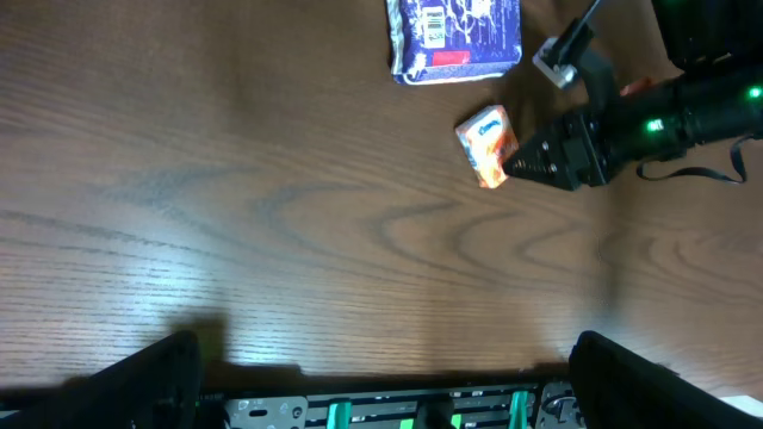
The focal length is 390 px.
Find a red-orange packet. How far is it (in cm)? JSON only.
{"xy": [485, 132], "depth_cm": 41.0}
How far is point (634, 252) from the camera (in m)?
0.563
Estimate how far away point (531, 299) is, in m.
0.494
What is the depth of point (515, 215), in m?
0.466
